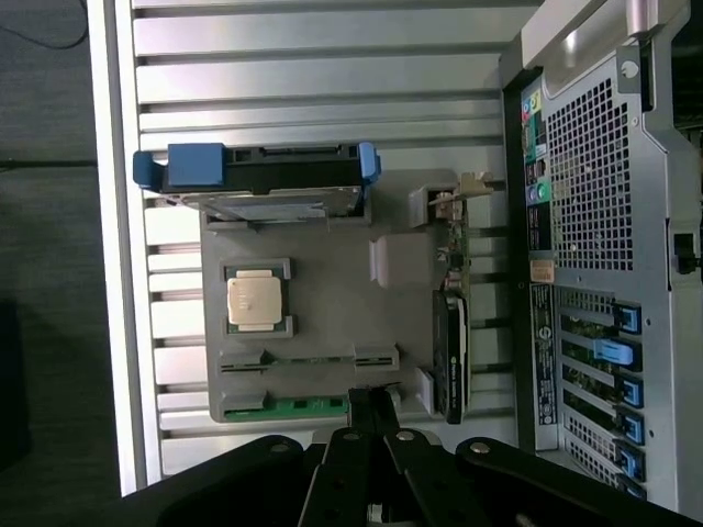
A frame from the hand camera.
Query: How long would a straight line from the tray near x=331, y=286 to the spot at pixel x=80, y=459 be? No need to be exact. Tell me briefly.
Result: They're about 124cm apart.
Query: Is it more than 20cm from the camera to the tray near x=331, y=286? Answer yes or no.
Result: yes
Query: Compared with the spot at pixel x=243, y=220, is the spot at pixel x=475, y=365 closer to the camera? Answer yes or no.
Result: no
